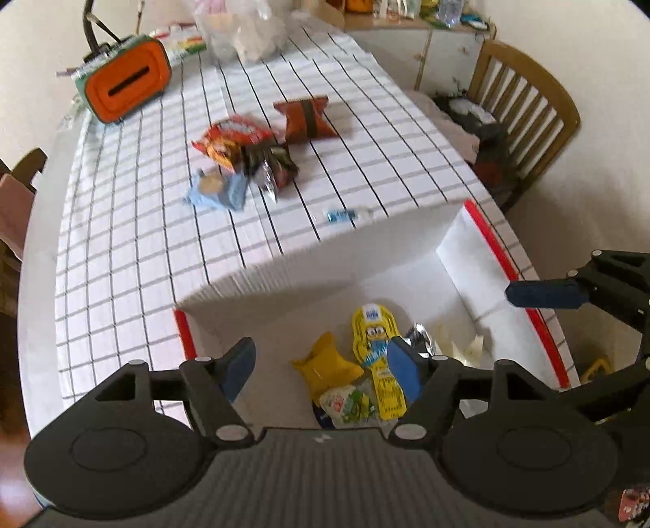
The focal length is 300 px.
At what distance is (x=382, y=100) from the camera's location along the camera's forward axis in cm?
48.5

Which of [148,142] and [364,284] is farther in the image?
[148,142]

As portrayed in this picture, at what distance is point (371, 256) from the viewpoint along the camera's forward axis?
299mm

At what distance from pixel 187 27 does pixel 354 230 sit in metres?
0.932

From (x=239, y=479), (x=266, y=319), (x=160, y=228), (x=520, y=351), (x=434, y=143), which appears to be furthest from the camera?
(x=434, y=143)

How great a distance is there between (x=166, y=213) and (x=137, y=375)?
364 millimetres

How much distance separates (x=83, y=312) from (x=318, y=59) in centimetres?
65.3

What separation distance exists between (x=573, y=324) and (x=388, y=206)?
939 mm

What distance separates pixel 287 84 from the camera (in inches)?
20.07

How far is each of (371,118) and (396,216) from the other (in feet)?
0.984

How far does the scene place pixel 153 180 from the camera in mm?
412

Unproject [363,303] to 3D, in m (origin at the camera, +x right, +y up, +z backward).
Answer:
(0.046, -0.035, -0.331)

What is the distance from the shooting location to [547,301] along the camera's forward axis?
0.138 m

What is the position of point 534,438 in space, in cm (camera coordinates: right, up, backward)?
(4.7, -3.7, -4.7)

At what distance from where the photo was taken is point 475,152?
802 mm

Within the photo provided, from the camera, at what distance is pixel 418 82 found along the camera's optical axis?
33.16 inches

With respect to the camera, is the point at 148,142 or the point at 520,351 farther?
the point at 148,142

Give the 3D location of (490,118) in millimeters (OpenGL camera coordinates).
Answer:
(586, 530, -841)

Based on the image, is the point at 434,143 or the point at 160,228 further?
the point at 434,143

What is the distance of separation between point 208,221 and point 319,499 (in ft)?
1.257

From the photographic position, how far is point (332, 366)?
0.275 metres

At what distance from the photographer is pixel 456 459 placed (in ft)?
0.158

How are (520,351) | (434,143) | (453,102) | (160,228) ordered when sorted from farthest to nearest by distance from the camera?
(453,102) → (434,143) → (160,228) → (520,351)
